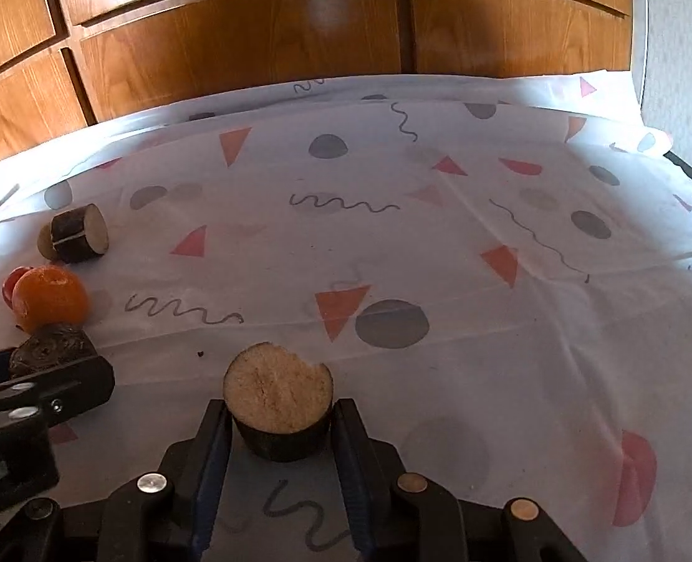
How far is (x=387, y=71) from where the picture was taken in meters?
0.401

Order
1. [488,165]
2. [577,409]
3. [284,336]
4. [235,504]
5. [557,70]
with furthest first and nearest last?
[557,70] > [488,165] > [284,336] > [577,409] > [235,504]

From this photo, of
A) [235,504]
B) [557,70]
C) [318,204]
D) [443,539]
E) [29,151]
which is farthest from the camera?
[557,70]

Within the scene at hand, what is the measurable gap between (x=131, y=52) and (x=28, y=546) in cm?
46.3

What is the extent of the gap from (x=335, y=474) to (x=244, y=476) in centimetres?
2.9

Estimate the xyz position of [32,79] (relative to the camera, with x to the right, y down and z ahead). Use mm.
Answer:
(-369, -266, 305)

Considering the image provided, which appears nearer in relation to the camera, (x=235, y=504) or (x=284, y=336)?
(x=235, y=504)

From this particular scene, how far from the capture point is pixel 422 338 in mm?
150

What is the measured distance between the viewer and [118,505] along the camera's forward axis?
0.193 feet

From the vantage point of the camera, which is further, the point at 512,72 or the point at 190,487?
the point at 512,72

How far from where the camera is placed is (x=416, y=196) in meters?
0.235

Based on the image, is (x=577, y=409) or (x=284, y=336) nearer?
(x=577, y=409)

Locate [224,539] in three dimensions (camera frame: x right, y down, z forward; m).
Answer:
(-0.033, 0.077, 0.090)

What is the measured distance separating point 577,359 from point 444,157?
185 mm

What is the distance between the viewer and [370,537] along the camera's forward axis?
66mm

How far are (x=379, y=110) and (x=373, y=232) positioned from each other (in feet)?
0.440

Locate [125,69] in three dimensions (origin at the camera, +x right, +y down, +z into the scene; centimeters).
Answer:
(-24.0, -25.4, 34.1)

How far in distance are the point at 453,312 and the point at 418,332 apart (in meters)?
0.020

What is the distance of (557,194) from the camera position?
0.792 ft

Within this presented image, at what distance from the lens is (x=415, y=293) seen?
170 mm

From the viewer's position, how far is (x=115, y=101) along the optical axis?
1.184 ft

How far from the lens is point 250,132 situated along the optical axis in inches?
10.78

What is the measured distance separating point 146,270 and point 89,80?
1.102 ft
